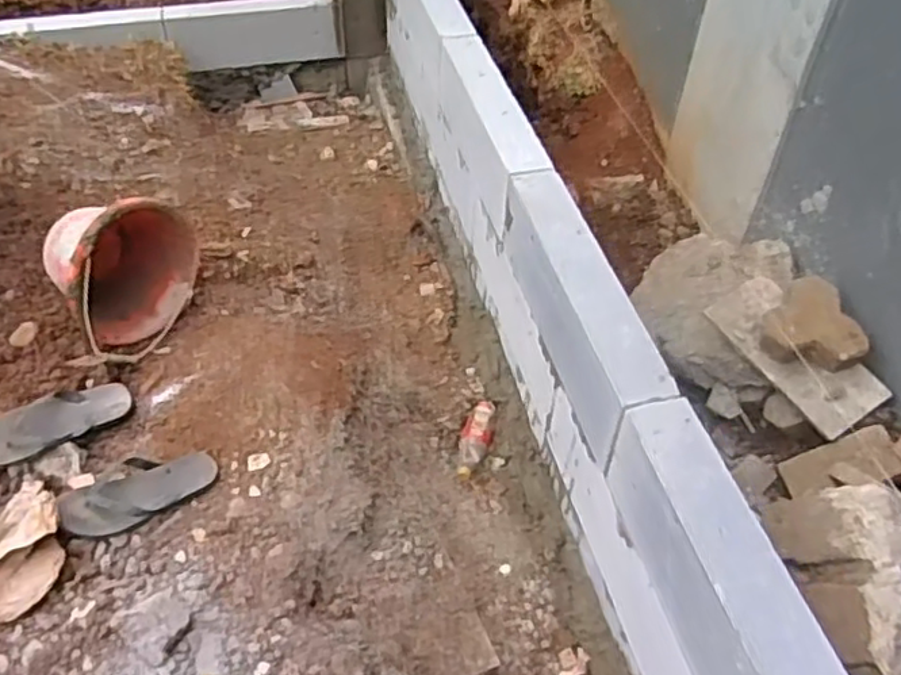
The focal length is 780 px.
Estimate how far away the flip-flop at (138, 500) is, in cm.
135.8
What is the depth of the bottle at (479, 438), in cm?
178.0
